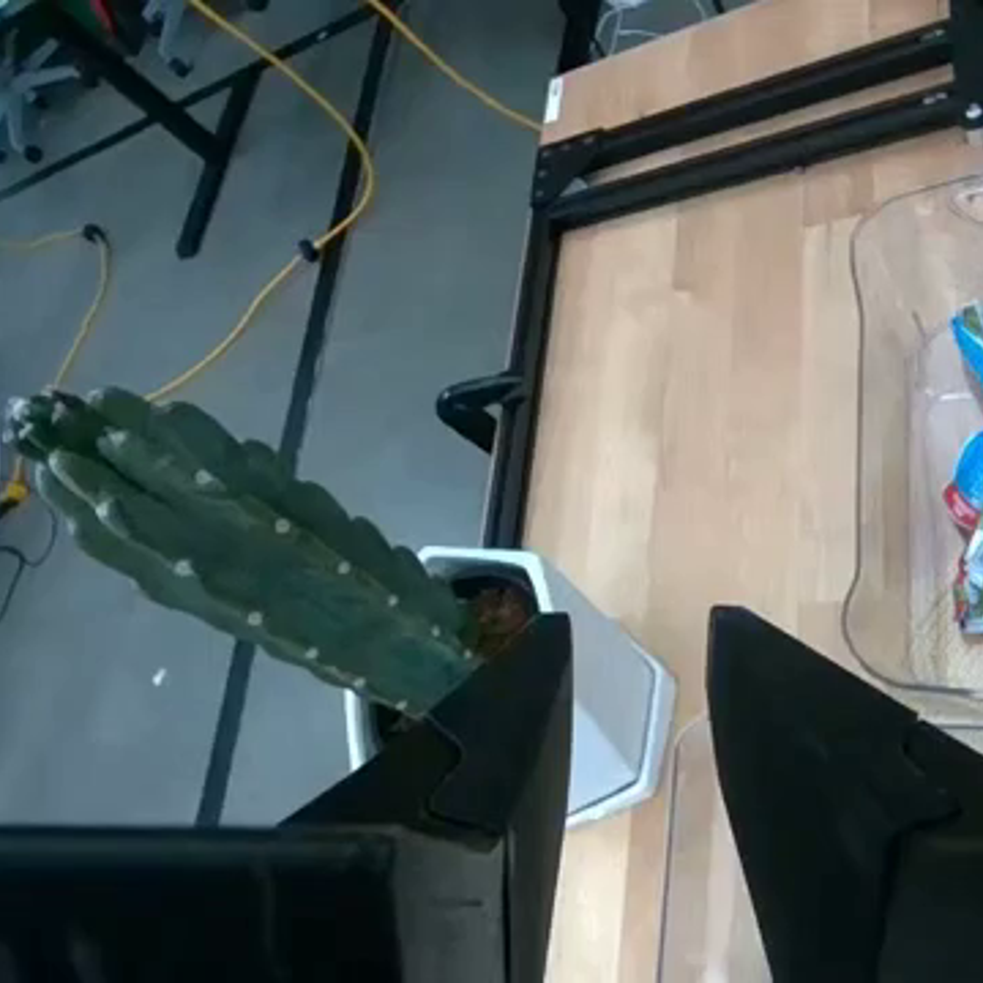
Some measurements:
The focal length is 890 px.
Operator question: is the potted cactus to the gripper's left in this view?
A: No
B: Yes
B
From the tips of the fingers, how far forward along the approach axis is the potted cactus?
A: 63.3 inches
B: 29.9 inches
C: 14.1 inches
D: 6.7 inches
D
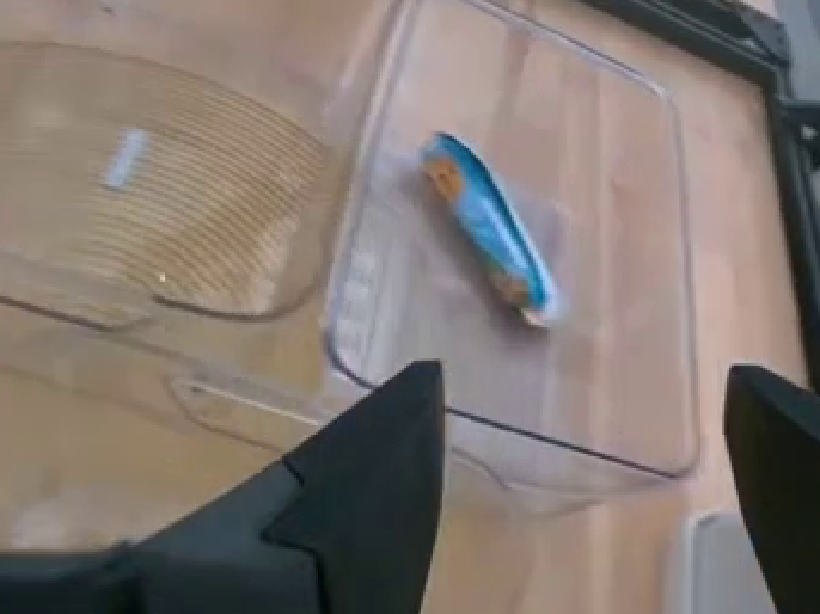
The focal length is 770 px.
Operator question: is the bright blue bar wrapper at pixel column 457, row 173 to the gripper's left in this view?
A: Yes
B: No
A
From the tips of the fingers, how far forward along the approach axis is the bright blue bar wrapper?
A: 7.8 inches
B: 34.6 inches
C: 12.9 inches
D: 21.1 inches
C
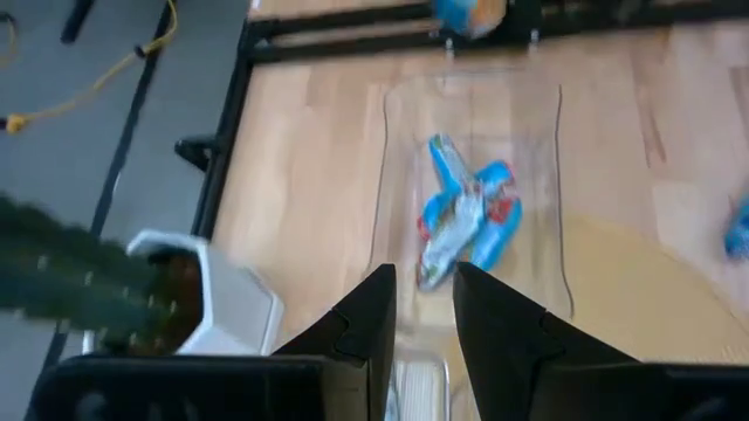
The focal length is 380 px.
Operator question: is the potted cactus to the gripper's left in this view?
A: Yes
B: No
A
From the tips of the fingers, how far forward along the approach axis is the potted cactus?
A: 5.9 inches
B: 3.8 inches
A
